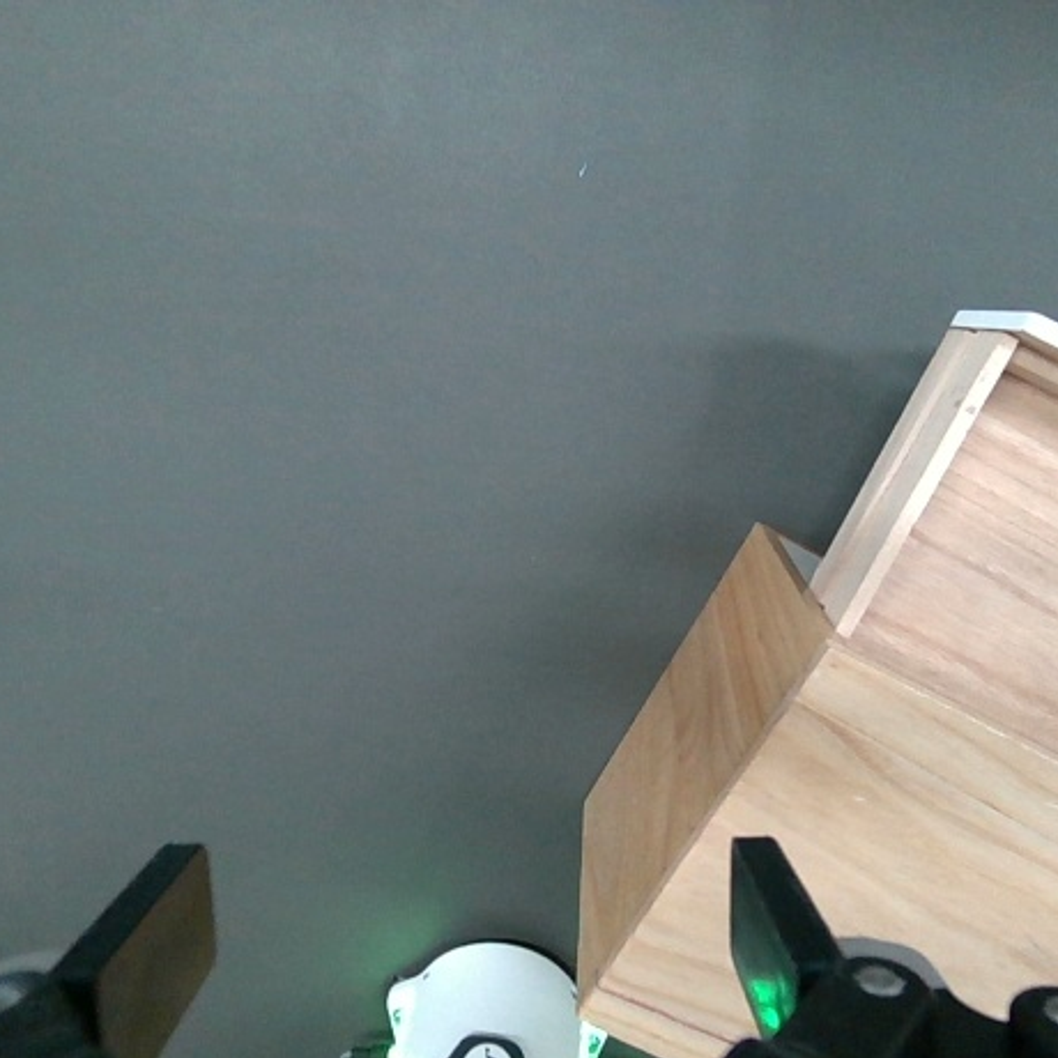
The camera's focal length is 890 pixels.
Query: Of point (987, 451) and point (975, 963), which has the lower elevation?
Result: Point (987, 451) is lower.
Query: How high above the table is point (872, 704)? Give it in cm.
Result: Its height is 21.3 cm.
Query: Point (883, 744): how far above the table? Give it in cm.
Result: It's 21.3 cm up.
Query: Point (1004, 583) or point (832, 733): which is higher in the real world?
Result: It's point (832, 733).
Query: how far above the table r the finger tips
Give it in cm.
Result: The tips are 46.4 cm up.
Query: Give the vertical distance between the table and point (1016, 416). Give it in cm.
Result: It's 11.4 cm up.
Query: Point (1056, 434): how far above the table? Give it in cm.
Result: Its height is 11.5 cm.
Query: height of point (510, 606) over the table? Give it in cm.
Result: It's 0.0 cm up.
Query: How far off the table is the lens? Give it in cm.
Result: It's 59.8 cm up.
